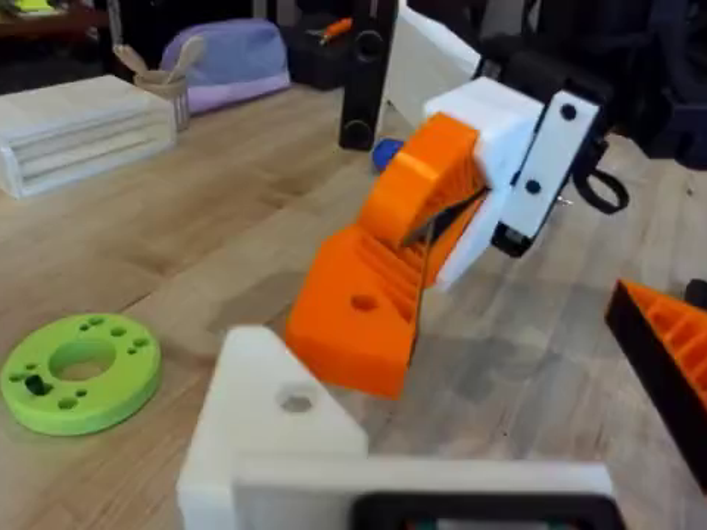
<question>Give the depth of point 564,371 relative to the camera. In cm, please. Tell me briefly.</question>
<answer>Looks like 40.2 cm.</answer>
<question>If you stretched a string from point 47,252 straight to point 564,371, how long would it be? In cm, please. Tell me briefly.</question>
<answer>Looks like 42.6 cm.</answer>
<question>In this picture, how far from the camera is point 606,296? In cm, please. Tell me briefly.</question>
<answer>Depth: 48.5 cm.</answer>
<question>Estimate the distance that separates point 198,284 and point 572,112. In cm, please. Tell me briefly.</question>
<answer>Around 31.5 cm, point to point.</answer>
<question>Check whether the distance from the camera to point 495,270 is below 110 cm.</question>
<answer>Yes</answer>
